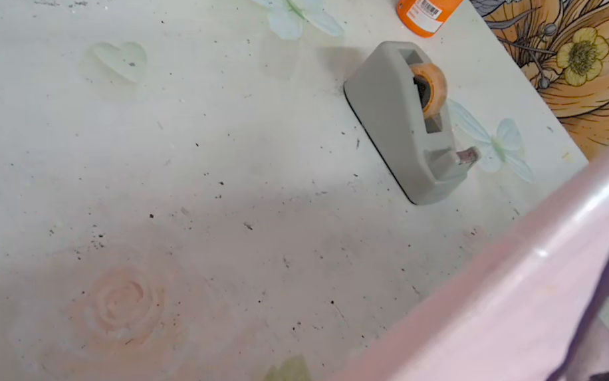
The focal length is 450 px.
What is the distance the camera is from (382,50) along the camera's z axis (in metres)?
0.37

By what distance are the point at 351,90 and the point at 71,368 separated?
0.952 ft

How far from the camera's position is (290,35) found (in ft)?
1.31

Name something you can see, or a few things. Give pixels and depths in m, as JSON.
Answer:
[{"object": "dispenser", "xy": [415, 126], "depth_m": 0.353}]

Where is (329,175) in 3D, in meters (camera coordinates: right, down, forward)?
(0.016, -0.009, 0.331)

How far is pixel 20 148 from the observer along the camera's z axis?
22.3cm

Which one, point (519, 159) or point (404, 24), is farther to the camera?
point (404, 24)

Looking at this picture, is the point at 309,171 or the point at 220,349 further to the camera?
the point at 309,171

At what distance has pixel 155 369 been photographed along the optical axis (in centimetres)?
19.9

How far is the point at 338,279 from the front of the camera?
28.3 cm

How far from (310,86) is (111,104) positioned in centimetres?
16.4

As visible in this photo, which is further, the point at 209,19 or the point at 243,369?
the point at 209,19

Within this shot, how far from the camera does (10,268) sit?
0.19 metres

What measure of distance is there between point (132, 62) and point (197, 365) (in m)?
0.19

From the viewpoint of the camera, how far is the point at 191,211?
10.04 inches

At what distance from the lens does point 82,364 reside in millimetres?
184

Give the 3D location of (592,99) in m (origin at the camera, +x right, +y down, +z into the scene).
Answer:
(0.370, -0.107, 0.633)

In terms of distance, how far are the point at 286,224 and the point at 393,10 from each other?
0.34m
